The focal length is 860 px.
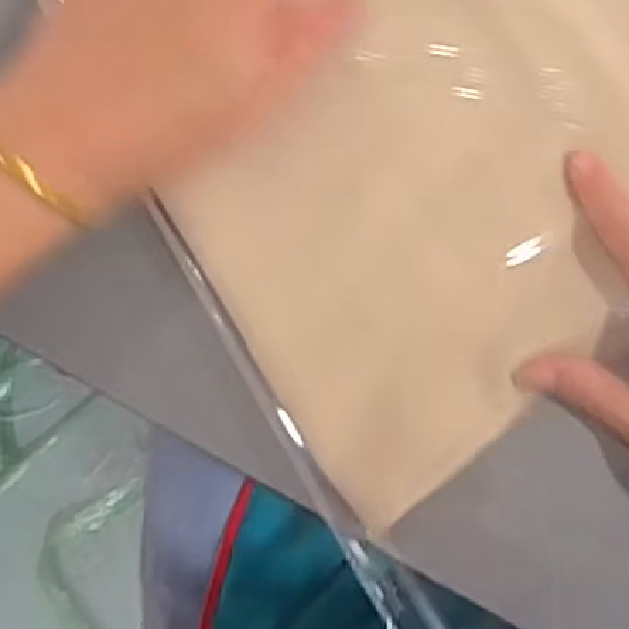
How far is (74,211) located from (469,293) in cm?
15.3

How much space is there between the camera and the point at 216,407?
0.36 meters

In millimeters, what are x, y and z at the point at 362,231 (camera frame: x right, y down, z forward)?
(20, -35, 347)

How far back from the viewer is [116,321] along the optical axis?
0.37m

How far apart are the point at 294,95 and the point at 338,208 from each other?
0.05m

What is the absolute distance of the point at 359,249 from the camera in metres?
0.35

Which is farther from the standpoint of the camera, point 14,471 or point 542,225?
point 14,471

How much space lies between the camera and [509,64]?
34.2cm

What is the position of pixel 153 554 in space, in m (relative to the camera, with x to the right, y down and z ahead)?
(-0.084, 0.125, 0.509)

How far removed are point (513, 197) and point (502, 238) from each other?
1.7 cm

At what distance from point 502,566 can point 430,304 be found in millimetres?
106

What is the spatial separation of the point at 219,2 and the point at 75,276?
13.1 centimetres

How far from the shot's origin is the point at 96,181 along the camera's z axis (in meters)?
0.30

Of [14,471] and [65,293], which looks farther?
[14,471]

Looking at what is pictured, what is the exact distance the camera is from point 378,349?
352mm

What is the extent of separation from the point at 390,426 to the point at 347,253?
7.0 centimetres

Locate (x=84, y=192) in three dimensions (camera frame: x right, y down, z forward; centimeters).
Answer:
(-7.8, -4.3, 29.9)

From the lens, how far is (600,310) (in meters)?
0.34

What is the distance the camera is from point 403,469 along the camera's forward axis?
347 millimetres

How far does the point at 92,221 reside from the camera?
30.0cm
